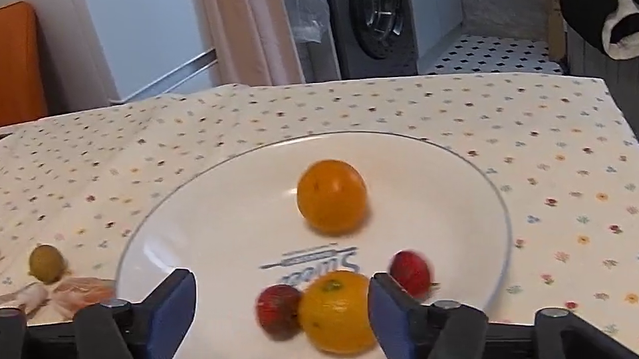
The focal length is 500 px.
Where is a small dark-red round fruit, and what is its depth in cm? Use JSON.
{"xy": [278, 304], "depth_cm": 22.6}
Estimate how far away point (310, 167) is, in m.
0.298
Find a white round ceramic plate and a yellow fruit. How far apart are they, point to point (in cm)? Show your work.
White round ceramic plate: at (233, 226), depth: about 31.1 cm
Yellow fruit: at (333, 310), depth: about 20.5 cm
Gap in the image plane: about 5.7 cm
Depth gap = 31.1 - 20.5 = 10.6 cm
Straight-line distance = sqrt(gap in the image plane^2 + depth gap^2) = sqrt(5.7^2 + 10.6^2) = 12.0 cm
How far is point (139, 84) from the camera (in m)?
1.121
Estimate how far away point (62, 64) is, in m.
1.131
